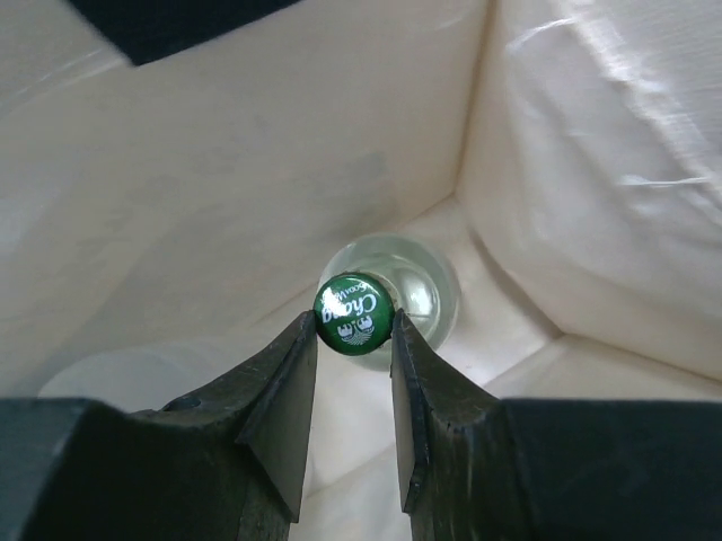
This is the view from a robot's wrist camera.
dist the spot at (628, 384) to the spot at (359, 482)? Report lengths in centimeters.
19.4 cm

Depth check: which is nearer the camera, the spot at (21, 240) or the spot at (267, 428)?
the spot at (267, 428)

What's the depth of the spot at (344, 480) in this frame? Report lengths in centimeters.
30.3 cm

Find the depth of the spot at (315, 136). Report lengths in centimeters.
14.1 cm

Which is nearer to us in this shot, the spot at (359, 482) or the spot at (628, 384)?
the spot at (628, 384)

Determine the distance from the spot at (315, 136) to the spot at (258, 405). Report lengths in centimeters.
9.3 cm

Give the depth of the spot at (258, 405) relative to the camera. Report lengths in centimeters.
7.5 cm

